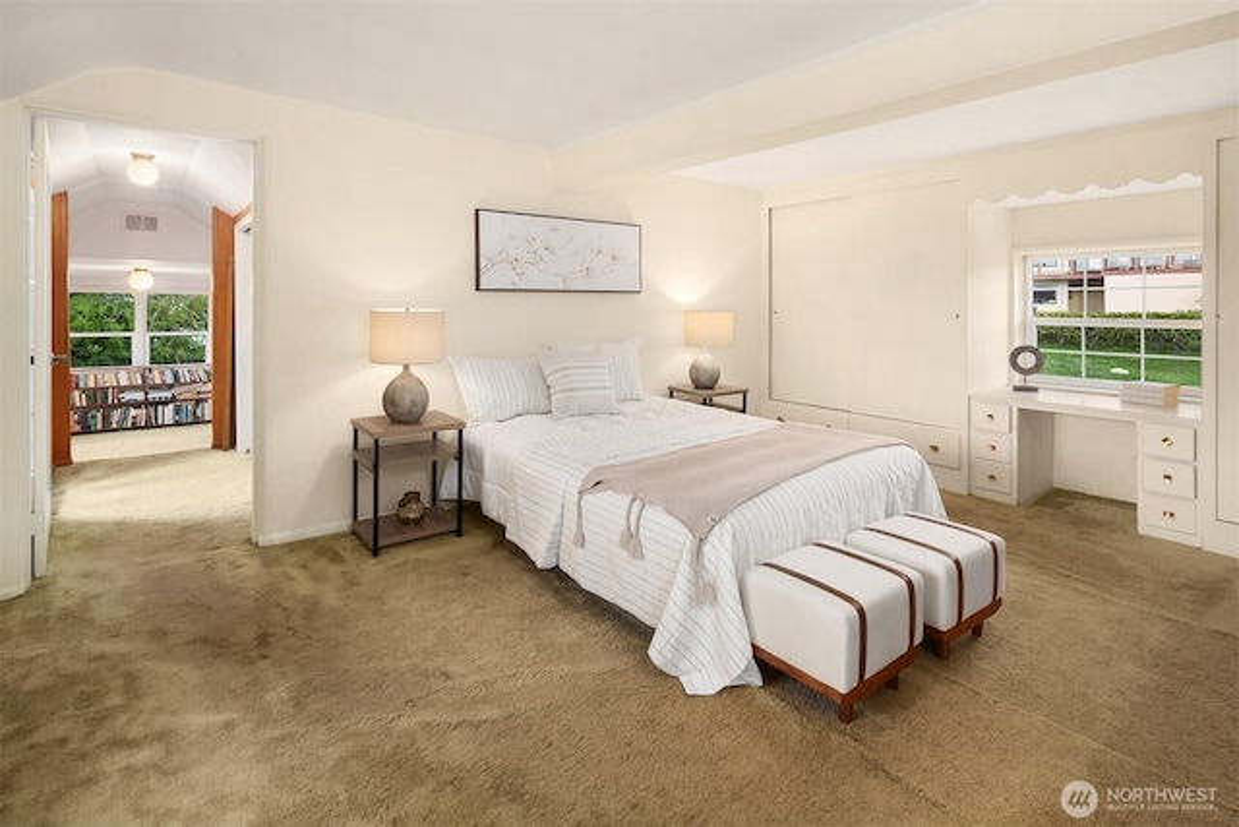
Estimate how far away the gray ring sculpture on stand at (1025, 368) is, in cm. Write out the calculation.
Endpoints: (1026, 344), (1026, 392)
Physical size ≈ 33.6 cm
Apparent size = 392 - 344 = 48 px
Focal length ≈ 670 px
Distance = focal length * physical size / apparent size = 670 * 33.6 / 48 = 469.0 cm
